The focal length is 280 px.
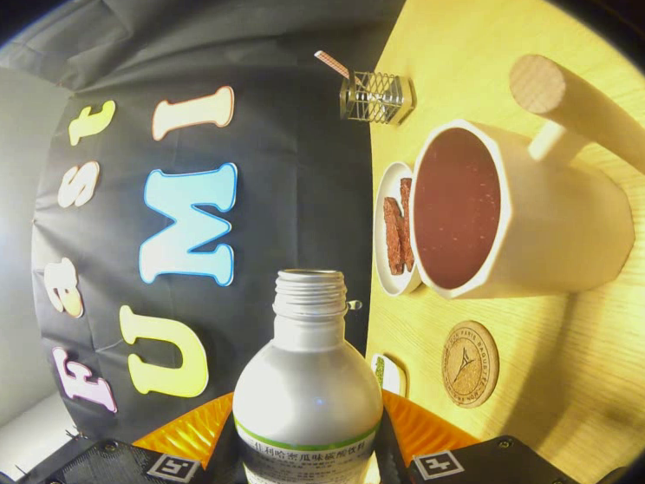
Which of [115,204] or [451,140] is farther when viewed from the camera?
[115,204]

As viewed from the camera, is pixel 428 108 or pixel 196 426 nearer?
pixel 196 426

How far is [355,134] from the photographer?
2.277ft

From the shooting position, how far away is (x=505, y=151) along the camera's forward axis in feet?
0.237

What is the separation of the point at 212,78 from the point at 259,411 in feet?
3.184

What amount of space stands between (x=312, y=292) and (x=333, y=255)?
57.6cm

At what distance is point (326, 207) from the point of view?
682 millimetres

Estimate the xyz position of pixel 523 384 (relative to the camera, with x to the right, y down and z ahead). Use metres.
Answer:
(0.146, 0.108, 0.139)

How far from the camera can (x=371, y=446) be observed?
89 mm

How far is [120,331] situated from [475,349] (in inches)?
35.36

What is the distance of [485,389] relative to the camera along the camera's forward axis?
0.171 metres

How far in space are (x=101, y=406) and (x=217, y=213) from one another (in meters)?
0.953

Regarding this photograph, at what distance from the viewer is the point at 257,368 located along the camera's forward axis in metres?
0.097

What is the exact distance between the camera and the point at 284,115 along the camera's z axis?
27.45 inches

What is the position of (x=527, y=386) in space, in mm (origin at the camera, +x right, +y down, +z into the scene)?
(146, 107, 133)

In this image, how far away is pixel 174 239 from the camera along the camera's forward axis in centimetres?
67.4

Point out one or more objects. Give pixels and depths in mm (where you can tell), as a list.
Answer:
- light wooden tabletop [613, 344]
- green-and-white label [307, 480]: 74 mm
- wooden peg-like handle [591, 114]
- stamped emblem [470, 363]: 200 mm
- small wire basket [374, 98]

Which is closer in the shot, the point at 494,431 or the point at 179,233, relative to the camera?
the point at 494,431
